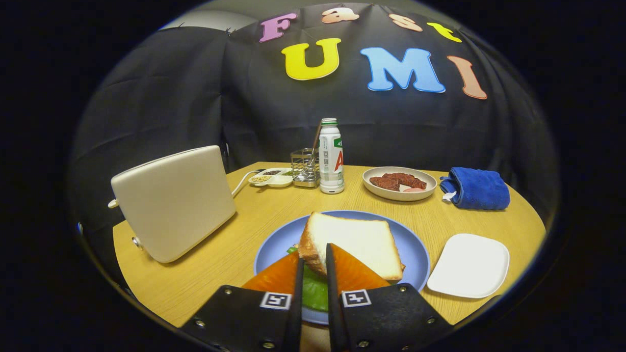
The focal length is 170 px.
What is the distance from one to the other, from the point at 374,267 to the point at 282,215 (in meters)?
0.232

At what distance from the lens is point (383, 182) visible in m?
0.412

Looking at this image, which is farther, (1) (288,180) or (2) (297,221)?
(1) (288,180)

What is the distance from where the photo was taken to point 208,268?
0.165 meters

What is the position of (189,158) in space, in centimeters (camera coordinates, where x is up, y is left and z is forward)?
(3.3, 18.6, 20.3)

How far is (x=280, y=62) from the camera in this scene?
2.284ft

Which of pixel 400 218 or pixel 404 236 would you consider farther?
pixel 400 218

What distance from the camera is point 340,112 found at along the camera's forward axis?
2.264 ft

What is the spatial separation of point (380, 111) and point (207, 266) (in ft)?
2.587

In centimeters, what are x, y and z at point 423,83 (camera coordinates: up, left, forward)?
(48.1, -48.6, 50.1)

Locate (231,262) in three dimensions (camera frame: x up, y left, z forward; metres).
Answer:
(-0.140, 0.117, 0.187)

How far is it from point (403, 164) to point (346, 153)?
0.264 metres

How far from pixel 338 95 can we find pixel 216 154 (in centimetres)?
62.4

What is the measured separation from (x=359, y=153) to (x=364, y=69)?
47.0cm

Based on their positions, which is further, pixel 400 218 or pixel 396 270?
pixel 400 218

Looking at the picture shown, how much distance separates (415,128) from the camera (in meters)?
0.591

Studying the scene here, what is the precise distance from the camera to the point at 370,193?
0.400m

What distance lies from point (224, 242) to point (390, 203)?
0.345 m

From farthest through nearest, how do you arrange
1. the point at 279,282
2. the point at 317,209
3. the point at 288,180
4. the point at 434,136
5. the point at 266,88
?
1. the point at 266,88
2. the point at 434,136
3. the point at 288,180
4. the point at 317,209
5. the point at 279,282

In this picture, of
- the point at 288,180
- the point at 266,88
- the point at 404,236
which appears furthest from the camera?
the point at 266,88

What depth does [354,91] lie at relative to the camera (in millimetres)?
641

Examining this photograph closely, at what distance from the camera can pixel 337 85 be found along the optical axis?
655 mm

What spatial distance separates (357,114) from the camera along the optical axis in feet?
2.192
